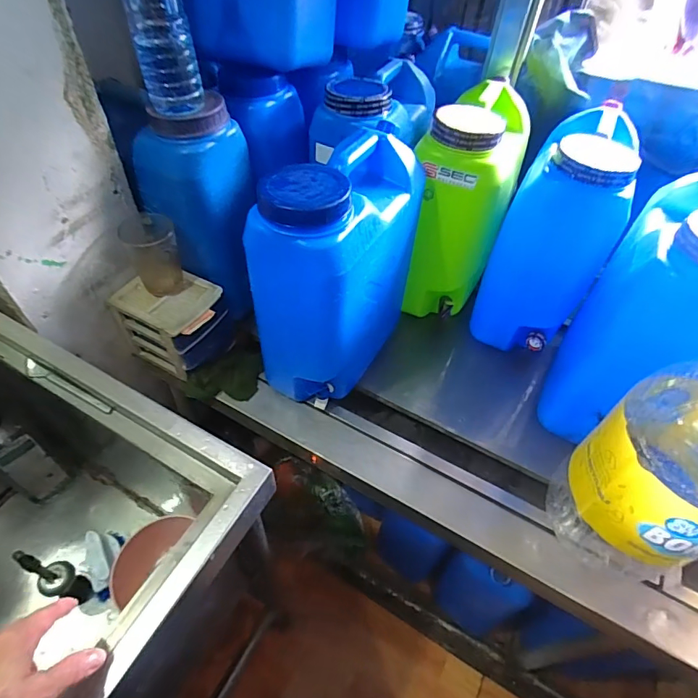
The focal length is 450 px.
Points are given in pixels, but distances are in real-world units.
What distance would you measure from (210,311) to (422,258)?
0.422 m

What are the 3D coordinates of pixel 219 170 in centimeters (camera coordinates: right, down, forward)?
(-22.1, -30.5, 76.6)

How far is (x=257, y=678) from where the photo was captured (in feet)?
3.766

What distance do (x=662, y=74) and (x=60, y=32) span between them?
69.60 inches

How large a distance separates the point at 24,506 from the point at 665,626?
1.174 m

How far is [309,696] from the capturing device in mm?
1149

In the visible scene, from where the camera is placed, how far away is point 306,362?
76.7 centimetres

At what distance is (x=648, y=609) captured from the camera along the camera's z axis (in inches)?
27.30

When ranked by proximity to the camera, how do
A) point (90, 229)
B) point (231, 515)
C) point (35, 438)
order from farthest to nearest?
point (35, 438) > point (90, 229) > point (231, 515)

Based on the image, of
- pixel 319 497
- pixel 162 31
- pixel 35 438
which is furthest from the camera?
pixel 319 497

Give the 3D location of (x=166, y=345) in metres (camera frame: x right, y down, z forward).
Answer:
(-0.333, -0.007, 0.817)

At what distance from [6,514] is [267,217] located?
83.3 centimetres

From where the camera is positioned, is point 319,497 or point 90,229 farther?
point 319,497

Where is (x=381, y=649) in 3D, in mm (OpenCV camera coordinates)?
(85, 795, 1182)

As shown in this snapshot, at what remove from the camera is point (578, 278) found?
2.675ft

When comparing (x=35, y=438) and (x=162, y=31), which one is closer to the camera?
(x=162, y=31)

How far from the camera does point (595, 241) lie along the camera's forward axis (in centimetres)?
75.2

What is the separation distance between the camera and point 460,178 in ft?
2.497

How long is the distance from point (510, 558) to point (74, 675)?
66.9 centimetres

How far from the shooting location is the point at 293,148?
891 mm

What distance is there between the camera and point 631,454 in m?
0.529

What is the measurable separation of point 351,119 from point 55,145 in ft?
1.518

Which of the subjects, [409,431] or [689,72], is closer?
[409,431]
